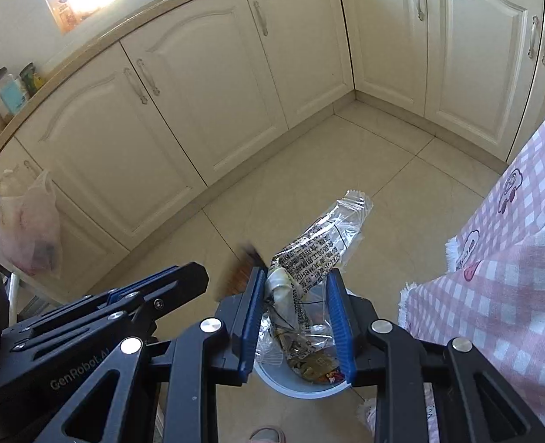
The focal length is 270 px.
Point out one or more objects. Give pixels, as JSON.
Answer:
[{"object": "crinkly clear printed wrapper", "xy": [324, 243]}, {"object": "half-hidden bin", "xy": [295, 387]}]

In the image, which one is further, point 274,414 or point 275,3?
point 275,3

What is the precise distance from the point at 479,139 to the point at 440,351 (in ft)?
3.578

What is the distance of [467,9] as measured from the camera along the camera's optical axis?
457 millimetres

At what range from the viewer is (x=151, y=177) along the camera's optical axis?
2.971 feet

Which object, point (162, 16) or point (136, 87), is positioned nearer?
point (162, 16)

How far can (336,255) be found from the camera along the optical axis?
0.120 metres

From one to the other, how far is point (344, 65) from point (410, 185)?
66.1 cm

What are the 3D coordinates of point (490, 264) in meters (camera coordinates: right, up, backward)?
(0.144, -0.031, -0.133)

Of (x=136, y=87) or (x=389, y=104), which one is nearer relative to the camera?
(x=136, y=87)

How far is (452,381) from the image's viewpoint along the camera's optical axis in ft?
0.175

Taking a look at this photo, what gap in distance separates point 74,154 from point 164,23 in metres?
0.493

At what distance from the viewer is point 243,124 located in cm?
100.6

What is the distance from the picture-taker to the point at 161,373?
0.067 meters

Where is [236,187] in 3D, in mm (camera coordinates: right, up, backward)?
(-159, 147, -1157)

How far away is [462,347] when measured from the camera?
0.200ft

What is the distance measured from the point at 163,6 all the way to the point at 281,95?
0.600 meters

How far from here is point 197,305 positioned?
2.938 feet
